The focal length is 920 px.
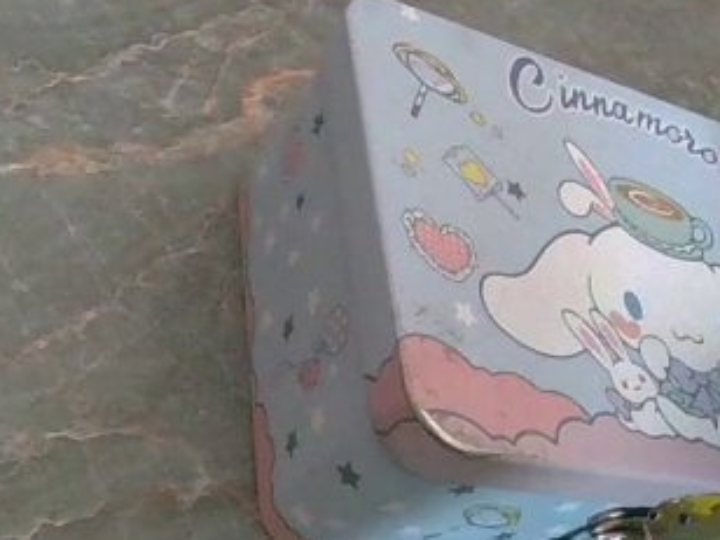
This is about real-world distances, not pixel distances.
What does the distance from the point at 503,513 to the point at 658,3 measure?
0.400 metres

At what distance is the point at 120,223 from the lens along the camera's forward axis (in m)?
0.258

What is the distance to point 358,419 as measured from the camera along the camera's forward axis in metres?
0.193

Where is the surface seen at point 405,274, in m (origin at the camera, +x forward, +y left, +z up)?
(0.194, -0.009, -0.001)

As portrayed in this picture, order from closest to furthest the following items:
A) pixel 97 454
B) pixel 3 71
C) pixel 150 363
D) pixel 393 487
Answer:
pixel 393 487 → pixel 97 454 → pixel 150 363 → pixel 3 71

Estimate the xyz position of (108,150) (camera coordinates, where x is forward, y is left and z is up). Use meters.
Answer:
(0.271, 0.074, 0.035)

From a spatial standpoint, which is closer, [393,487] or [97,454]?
[393,487]

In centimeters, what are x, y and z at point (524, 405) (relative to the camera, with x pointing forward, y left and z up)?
(19.1, -3.4, -2.8)

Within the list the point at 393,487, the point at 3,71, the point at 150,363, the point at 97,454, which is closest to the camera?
the point at 393,487

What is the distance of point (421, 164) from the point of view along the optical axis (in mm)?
216

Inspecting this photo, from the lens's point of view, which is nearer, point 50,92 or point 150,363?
point 150,363

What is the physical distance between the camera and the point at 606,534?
22.6 cm

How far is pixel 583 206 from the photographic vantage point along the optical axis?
0.240 m

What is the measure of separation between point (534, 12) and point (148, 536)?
33.0cm

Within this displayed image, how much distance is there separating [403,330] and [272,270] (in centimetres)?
7.3

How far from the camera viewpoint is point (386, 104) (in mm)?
222

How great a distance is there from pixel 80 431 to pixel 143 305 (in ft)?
0.141

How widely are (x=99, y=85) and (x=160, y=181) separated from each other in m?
0.037

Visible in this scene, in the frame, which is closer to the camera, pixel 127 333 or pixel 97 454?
pixel 97 454

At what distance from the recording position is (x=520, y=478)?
0.190 meters

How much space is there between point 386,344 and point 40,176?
0.122 meters

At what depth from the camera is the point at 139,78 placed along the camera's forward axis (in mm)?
293

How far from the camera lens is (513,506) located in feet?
0.671
